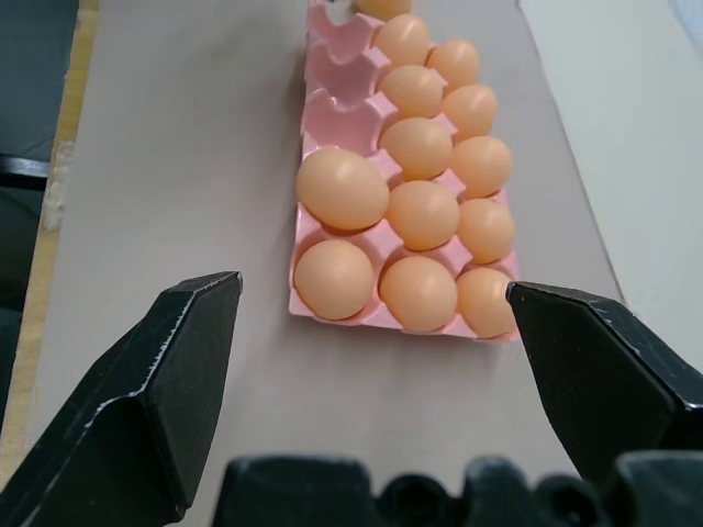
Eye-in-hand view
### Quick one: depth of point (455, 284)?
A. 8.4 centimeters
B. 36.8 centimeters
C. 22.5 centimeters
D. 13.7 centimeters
C.

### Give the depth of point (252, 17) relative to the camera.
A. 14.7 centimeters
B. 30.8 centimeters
B.

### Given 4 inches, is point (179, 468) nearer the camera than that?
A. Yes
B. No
A.

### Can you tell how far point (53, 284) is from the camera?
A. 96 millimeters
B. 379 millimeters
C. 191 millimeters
C.

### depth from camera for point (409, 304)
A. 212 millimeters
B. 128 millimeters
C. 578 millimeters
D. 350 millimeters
A.

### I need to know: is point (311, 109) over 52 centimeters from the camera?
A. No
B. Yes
A.

